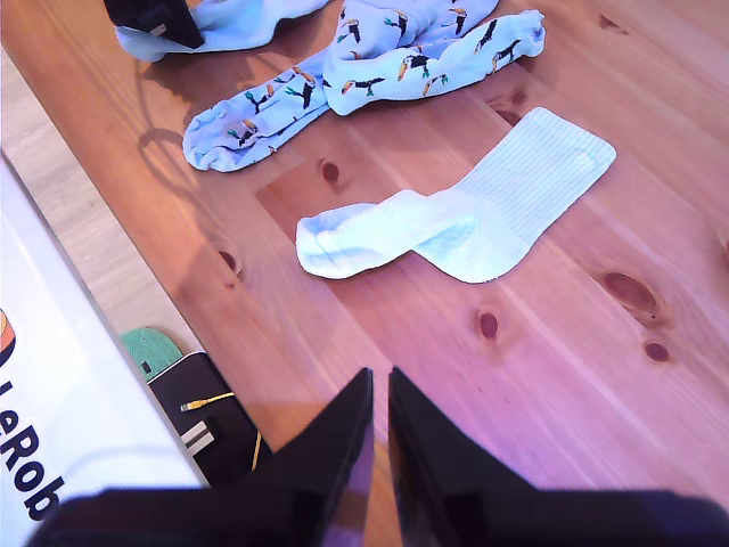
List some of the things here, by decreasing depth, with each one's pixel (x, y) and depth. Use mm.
1. green round object: [153, 351]; 1125 mm
2. white sock: [222, 24]; 414 mm
3. white sock: [379, 49]; 406 mm
4. light blue sock: [244, 129]; 382 mm
5. white sock: [477, 229]; 332 mm

